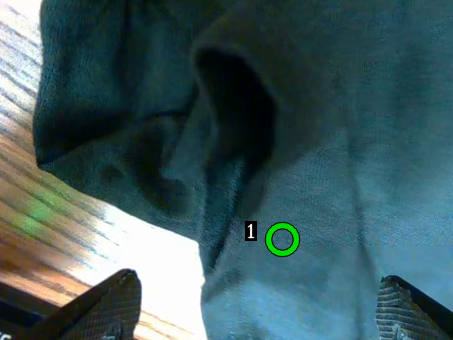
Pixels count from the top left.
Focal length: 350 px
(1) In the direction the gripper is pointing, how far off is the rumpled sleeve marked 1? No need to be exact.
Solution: It's 3 cm.
